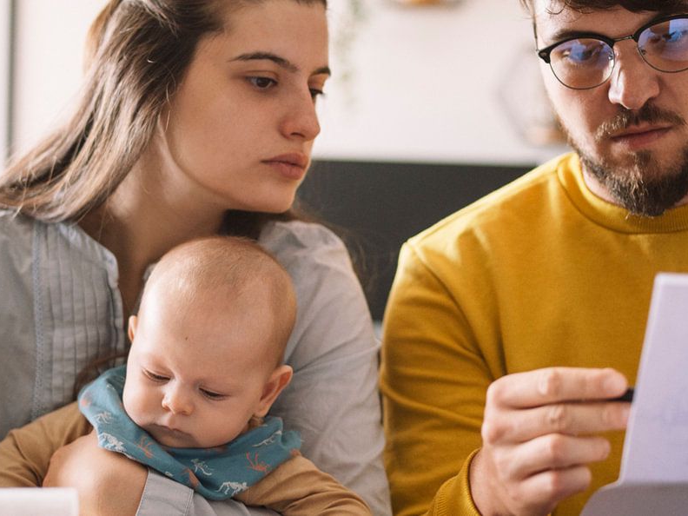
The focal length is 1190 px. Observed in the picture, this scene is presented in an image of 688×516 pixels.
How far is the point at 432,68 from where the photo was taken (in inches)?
127

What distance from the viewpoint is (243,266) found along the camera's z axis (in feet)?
4.22

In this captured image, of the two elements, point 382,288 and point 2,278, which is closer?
point 2,278

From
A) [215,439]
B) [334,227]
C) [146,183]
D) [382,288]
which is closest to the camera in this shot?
[215,439]

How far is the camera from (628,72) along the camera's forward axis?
1.35 metres

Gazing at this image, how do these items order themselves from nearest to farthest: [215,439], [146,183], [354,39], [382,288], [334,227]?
[215,439]
[146,183]
[334,227]
[382,288]
[354,39]

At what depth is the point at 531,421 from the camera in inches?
40.2

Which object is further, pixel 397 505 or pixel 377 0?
pixel 377 0

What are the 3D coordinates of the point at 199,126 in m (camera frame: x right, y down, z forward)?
(-0.17, -0.15, 1.39)

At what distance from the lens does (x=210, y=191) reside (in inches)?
55.6

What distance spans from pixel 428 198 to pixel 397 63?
2.59 feet

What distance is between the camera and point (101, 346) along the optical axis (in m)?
1.44

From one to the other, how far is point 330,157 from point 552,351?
1283mm

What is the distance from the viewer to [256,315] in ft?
4.12

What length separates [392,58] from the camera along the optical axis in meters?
3.25

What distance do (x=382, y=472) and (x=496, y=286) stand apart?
0.28 metres

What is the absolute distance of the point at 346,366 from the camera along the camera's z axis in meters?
1.39

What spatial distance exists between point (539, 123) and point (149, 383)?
2.07 m

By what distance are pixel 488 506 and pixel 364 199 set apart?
1477 mm

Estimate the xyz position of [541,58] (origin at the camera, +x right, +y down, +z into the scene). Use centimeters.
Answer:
(24, -24, 142)

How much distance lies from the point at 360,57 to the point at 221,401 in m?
2.15

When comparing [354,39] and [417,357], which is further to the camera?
[354,39]

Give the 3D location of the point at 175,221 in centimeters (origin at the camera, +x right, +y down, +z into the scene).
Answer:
(-21, -4, 148)
